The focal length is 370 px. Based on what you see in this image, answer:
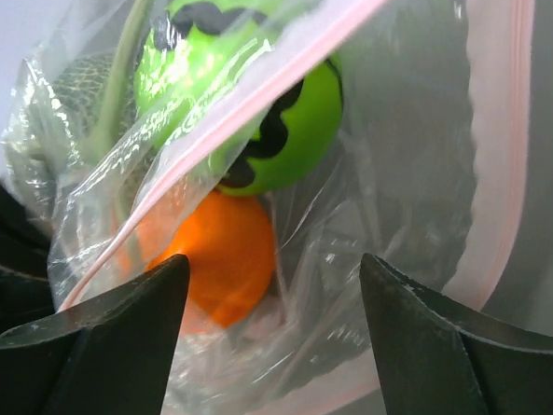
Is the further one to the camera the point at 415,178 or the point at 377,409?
the point at 415,178

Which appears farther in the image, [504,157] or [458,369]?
[504,157]

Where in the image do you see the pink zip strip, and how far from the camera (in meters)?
(498, 145), 0.168 meters

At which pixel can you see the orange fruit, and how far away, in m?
(218, 257), 0.159 m

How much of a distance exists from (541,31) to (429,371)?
7.15 inches

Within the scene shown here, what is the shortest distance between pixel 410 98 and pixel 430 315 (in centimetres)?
14.7

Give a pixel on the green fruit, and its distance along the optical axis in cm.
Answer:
(310, 124), 13.9 cm

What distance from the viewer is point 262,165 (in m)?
0.143

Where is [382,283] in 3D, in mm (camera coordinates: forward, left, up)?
(118, -35, -25)

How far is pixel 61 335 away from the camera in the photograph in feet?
0.229

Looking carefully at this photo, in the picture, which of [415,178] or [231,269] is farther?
[415,178]

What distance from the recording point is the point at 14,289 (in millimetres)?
158

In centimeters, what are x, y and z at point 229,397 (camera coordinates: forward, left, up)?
(18.9, 2.4, -10.0)

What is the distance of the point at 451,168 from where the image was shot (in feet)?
0.579

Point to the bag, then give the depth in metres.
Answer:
(394, 210), 0.185 metres

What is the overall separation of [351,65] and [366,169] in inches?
2.74

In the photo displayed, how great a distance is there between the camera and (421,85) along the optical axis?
0.198m

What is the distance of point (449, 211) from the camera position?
0.561 ft

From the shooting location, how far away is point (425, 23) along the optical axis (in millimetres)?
208

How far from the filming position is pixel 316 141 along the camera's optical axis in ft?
0.477

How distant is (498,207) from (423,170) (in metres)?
0.039
